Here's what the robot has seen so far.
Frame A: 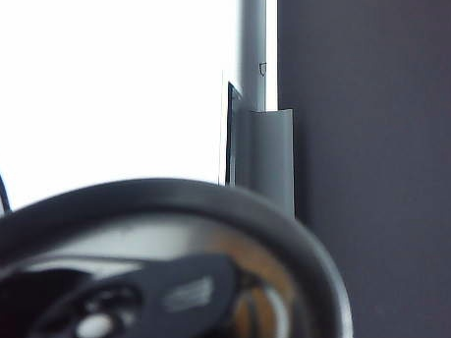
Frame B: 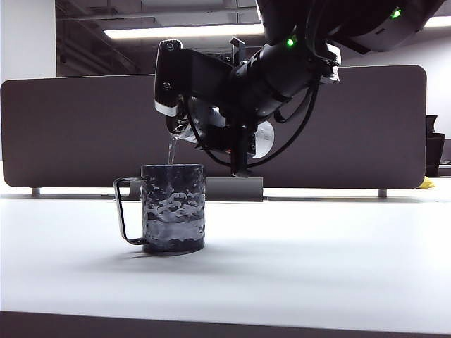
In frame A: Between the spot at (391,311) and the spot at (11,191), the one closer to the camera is the spot at (11,191).
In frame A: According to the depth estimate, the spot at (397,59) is fifty-eight centimetres from the camera.
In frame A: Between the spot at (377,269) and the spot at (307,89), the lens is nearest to the spot at (377,269).
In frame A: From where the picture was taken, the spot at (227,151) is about fifty-one centimetres away.
